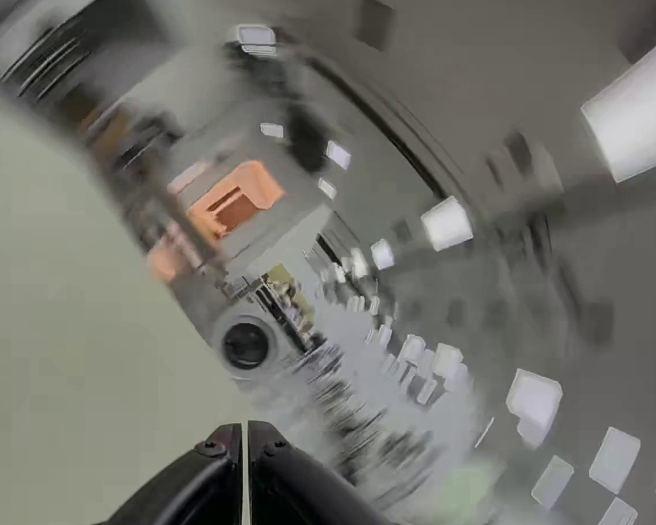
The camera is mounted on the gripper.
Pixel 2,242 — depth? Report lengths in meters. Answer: Approx. 0.360 meters.
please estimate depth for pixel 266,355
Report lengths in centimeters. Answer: Approx. 224.8 centimeters.
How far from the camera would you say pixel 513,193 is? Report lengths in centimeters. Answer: Approx. 556.0 centimeters.
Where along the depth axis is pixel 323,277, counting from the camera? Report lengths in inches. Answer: Approx. 350.4 inches.
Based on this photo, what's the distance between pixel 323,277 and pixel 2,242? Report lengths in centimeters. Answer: Approx. 856.3 centimeters.
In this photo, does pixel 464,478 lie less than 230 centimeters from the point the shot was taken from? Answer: No.
